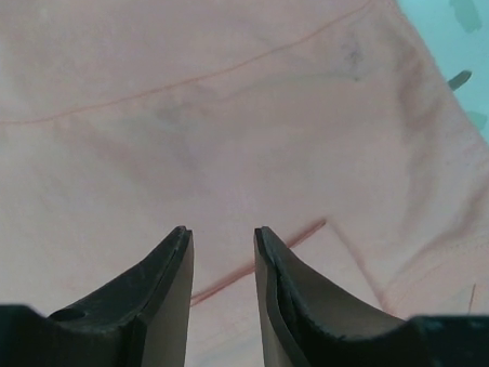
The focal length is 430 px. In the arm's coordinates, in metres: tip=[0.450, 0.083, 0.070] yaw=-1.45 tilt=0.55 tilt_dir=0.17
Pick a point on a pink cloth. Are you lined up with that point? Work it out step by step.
Pink cloth: pixel (101, 83)
Where the gripper would land: (226, 184)
Gap right in the picture: about -0.055 m
Gap up in the picture: about 0.047 m
Picture right, in the arm's axes = (cos(yaw), sin(yaw)) = (cos(-1.45), sin(-1.45)) = (0.121, -0.993)
Picture up, in the arm's axes = (-sin(yaw), cos(yaw)) = (0.993, 0.121)
Move = gap right * picture right + gap up * picture up = -0.055 * (0.121, -0.993) + 0.047 * (0.993, 0.121) = (0.040, 0.060) m
New position = tip + move = (0.450, 0.083) + (0.040, 0.060) = (0.490, 0.143) m
Length of the move = sqrt(0.040^2 + 0.060^2) = 0.072 m
Lined up (within 0.02 m)? 0.072 >= 0.02, so no
